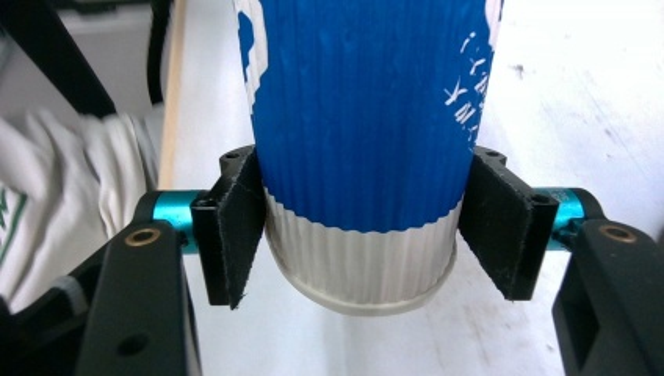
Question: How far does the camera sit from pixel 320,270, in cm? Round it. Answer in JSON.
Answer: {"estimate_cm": 9}

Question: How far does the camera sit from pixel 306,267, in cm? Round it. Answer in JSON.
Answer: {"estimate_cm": 9}

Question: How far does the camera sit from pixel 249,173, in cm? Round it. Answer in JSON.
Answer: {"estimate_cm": 9}

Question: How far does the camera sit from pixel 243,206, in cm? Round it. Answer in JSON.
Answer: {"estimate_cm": 9}

